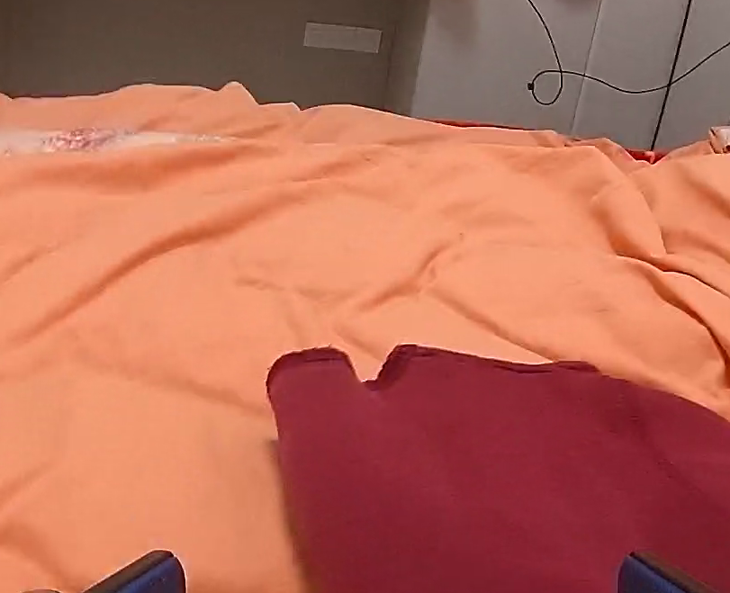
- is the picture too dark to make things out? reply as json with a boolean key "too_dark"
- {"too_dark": false}
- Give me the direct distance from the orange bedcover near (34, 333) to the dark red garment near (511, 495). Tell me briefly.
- The distance is about 0.278 m.
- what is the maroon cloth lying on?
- the wrinkled orange sheet
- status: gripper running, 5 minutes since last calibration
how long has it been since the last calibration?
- 5 minutes
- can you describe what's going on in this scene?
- a maroon piece of cloth is lying on a wrinkled orange sheet that fills most of the view. behind it there's a grey-brown wall and a pale panelled surface with a thin black cable hanging down. two dark blue gripper tips poke in at the bottom corners.
